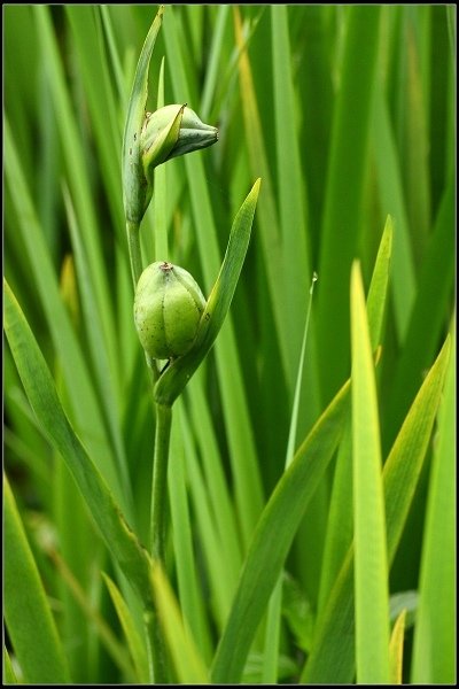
| depth offset the surface at [279, 389] relative to the green seed pod at [166, 310] | 24.8 centimeters. |
| farther of the surface at [456, 218] and the green stem at [160, 526] | The surface at [456, 218]. |
| depth at the surface at [424, 348] | 78.1 centimeters. |
| the surface at [174, 294] distance to camera | 51.3 centimeters. |
| range the green stem at [160, 526] to the green seed pod at [166, 310] | 9.7 centimeters. |
| distance from the surface at [424, 348] to the surface at [279, 389] | 8.4 centimeters. |
| Distance (the surface at [174, 294], the surface at [456, 218]) | 30.7 centimeters. |
